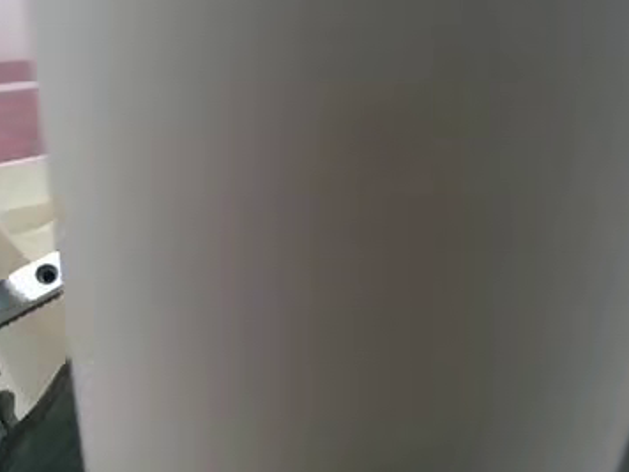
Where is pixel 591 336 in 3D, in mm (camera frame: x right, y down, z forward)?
(21, 8, 55)

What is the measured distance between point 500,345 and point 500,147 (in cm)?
1.5

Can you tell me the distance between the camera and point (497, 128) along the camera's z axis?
4.7cm

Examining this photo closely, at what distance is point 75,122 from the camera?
5.4cm

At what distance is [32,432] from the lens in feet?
0.230

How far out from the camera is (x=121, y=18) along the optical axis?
0.048 meters

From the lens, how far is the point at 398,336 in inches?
2.07

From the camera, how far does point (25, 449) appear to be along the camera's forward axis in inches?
2.69

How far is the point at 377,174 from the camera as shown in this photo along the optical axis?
0.048 m

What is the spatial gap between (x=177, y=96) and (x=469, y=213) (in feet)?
0.069

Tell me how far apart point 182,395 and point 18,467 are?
0.021 metres

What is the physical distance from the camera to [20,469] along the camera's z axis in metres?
0.067

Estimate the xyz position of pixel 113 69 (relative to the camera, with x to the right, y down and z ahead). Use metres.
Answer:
(-0.014, -0.011, 0.050)

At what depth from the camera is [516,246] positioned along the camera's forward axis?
50 mm

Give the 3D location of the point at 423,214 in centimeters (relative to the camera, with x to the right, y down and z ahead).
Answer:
(0.7, -0.1, 4.9)

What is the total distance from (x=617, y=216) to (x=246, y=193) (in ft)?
0.085

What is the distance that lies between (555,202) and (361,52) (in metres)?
0.017

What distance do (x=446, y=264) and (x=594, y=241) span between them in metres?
0.011
